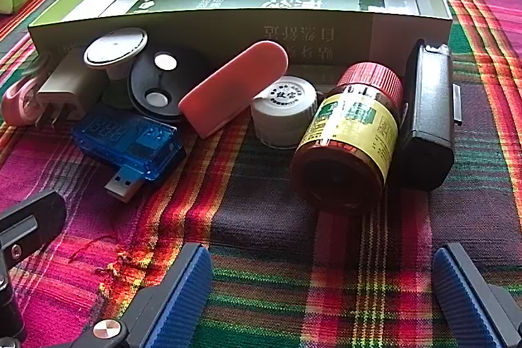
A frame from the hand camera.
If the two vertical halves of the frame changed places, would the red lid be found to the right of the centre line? No
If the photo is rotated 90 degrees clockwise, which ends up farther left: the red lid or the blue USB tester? The blue USB tester
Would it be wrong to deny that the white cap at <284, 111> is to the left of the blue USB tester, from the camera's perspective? No
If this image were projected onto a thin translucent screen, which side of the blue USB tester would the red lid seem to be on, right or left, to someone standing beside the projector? Right
